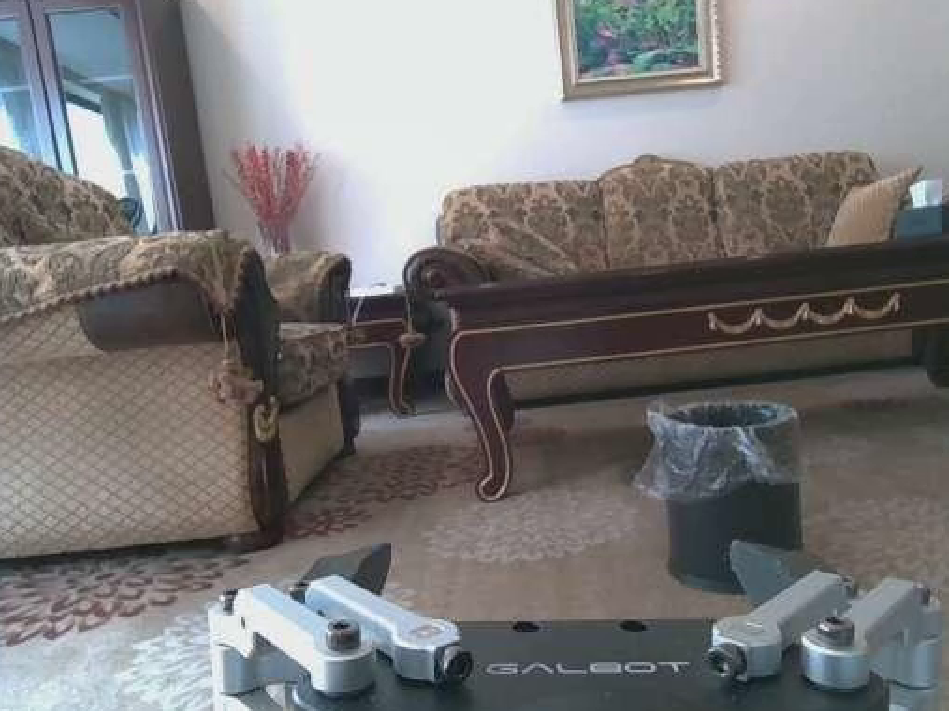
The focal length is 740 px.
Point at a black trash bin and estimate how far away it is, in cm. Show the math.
Location: (723, 463)
Edge pixels: (663, 497), (800, 497)
Apparent span = 800 - 663 = 137 px
True span ≈ 20.8 cm
Distance from the camera = focal length · true span / apparent span = 740 · 20.8 / 137 = 112.4 cm
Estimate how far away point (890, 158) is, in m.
3.679
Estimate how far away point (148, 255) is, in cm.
132.6
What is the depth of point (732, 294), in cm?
169.5
